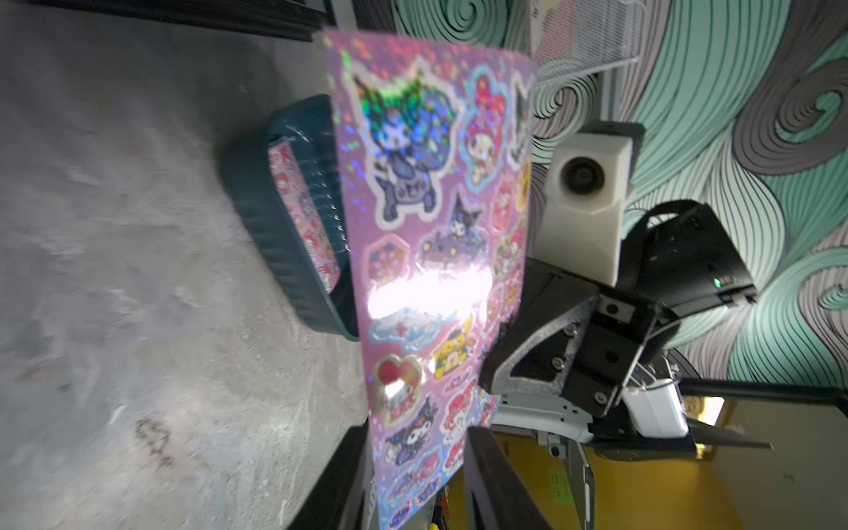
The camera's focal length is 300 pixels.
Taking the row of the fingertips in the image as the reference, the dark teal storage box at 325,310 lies above it.
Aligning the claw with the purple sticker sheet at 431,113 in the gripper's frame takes 0.3 centimetres to the right and 8.7 centimetres up.
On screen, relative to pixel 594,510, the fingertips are higher.
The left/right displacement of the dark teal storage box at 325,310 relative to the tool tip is 9.6 centimetres to the left.
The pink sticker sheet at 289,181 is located 30.6 centimetres from the end effector's fingertips.
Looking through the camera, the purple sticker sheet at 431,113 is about 7.9 centimetres away.
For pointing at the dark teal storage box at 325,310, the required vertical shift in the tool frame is down.
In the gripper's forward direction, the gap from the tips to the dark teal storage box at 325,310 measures 19.4 centimetres.
